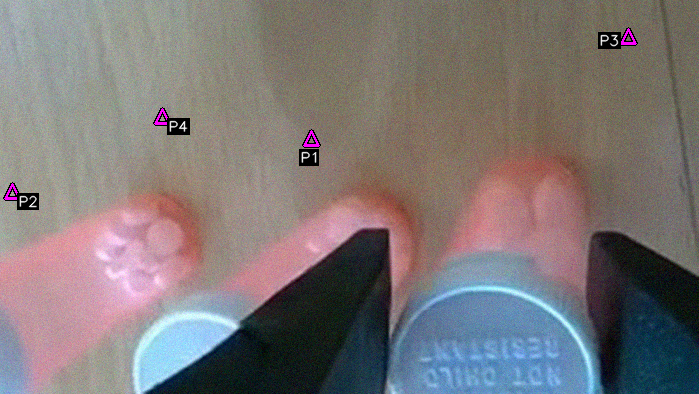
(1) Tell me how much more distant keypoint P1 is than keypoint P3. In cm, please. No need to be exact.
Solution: 6 centimeters
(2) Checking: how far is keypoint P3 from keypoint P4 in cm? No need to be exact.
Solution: 20 centimeters
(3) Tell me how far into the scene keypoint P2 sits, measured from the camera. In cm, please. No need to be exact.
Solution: 40 centimeters
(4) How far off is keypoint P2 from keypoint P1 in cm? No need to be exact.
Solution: 17 centimeters
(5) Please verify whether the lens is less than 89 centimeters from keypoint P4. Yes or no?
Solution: yes
